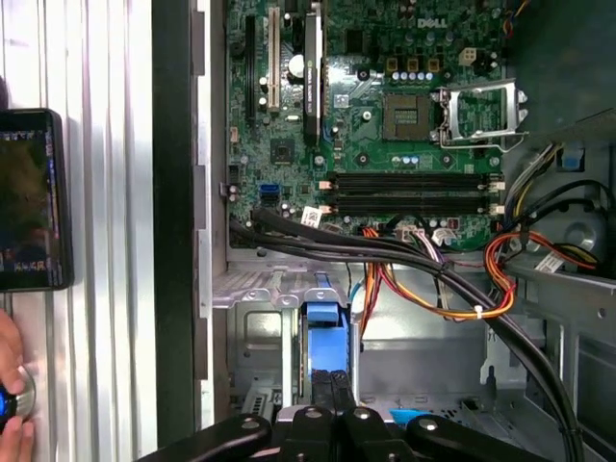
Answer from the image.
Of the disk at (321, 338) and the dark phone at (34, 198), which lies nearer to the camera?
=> the disk
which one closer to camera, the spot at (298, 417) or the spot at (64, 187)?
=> the spot at (298, 417)
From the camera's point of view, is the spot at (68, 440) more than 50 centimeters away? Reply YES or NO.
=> NO
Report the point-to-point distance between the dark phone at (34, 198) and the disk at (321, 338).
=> approximately 30.7 centimeters
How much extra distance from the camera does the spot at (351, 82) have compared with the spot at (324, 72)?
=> approximately 6.7 centimeters
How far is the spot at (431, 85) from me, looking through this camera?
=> approximately 33.6 centimeters
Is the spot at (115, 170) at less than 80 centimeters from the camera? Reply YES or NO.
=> YES
